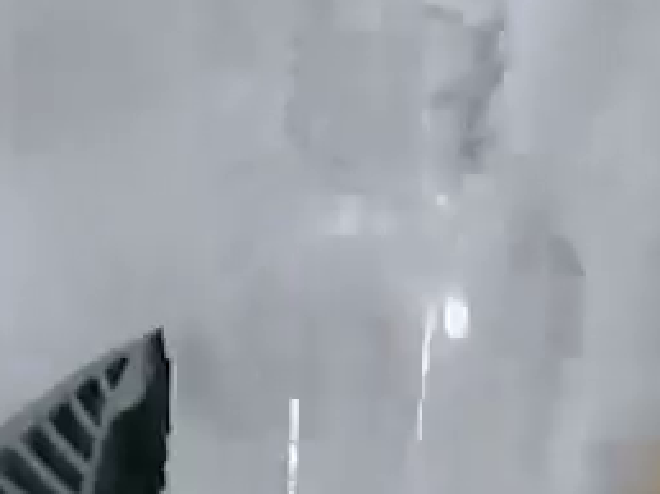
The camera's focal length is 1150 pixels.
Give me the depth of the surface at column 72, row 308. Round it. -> 16 cm
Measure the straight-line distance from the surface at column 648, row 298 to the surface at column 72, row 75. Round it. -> 8 cm
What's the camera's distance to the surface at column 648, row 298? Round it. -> 16 cm
